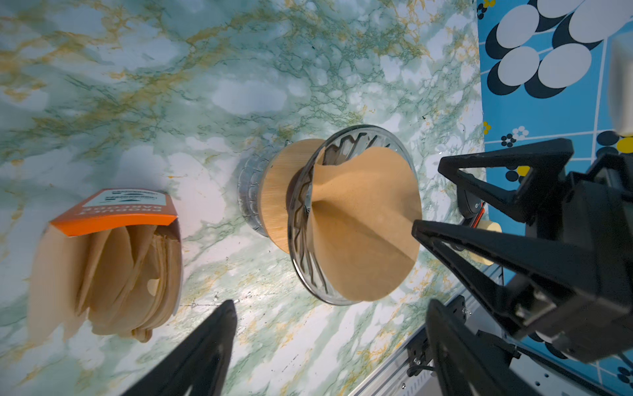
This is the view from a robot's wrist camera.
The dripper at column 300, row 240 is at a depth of 120 mm.
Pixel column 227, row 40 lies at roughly 248 mm from the camera.
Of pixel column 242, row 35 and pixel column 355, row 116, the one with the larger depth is pixel column 355, row 116.
